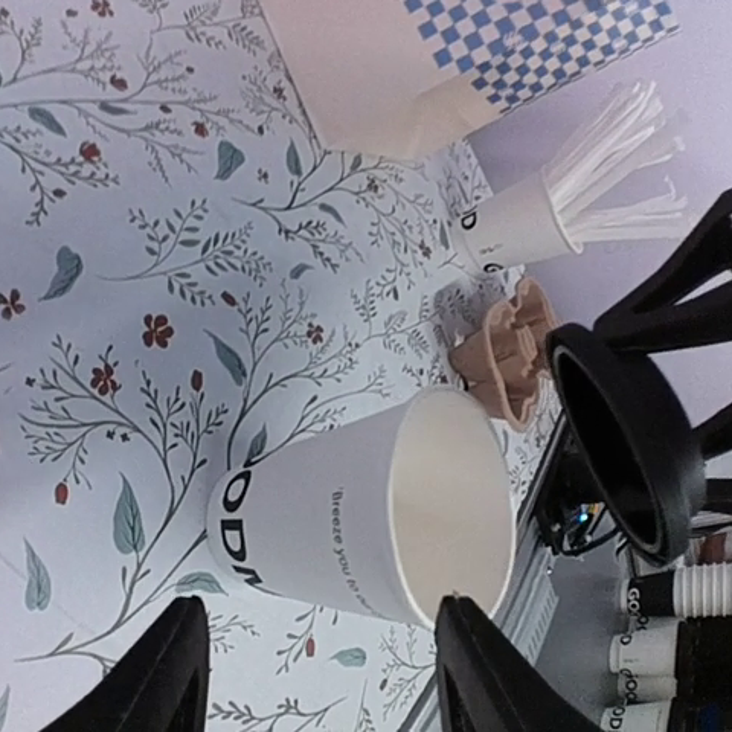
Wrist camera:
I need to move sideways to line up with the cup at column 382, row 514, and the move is 1.6 cm right.
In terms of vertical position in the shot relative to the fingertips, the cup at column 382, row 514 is further up.
